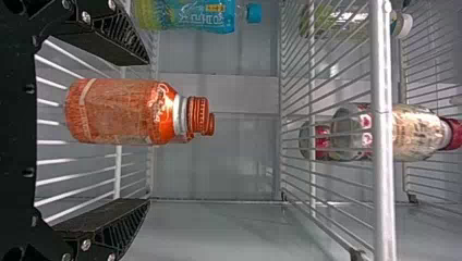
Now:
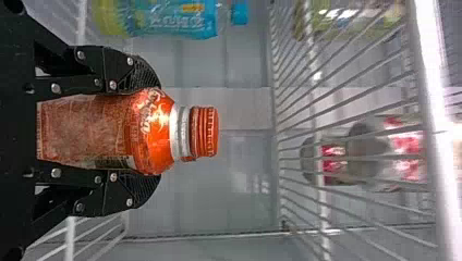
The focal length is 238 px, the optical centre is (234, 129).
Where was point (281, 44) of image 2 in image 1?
[290, 39]
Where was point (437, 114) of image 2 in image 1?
[382, 100]
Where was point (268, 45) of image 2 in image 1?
[278, 39]
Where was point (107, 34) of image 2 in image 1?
[144, 27]
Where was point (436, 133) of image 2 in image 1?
[381, 113]
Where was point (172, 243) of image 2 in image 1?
[189, 204]
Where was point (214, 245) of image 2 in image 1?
[223, 207]
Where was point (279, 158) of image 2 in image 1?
[282, 139]
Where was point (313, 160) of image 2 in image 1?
[308, 138]
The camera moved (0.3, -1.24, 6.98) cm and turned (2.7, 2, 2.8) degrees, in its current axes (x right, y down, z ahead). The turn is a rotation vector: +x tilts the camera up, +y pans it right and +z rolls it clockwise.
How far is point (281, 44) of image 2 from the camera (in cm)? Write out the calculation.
Match in image 1: (290, 39)
Lens distortion: small
Corrected for the turn = (290, 39) rotated by (-2.7, -2, -2.8) degrees = (276, 50)
Disparity in y = 50 − 44 = 6 px, too small to triangulate
Depth by eye ≈ 46.0 cm
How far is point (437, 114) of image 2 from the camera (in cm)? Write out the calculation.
Match in image 1: (382, 100)
Lens distortion: small
Corrected for the turn = (382, 100) rotated by (-2.7, -2, -2.8) degrees = (369, 105)
Disparity in x = 369 − 437 = -68 px
Pixels from centre = 369 − 234 = 135 px
Depth = (focal length × move right − pixels from centre × move ahead) ÷ disparity = (238 × 0.3 − 135 × 6.98) ÷ (-68) = (71.4 − 942.3) ÷ (-68) = -870.9 ÷ (-68) = 12.8 cm
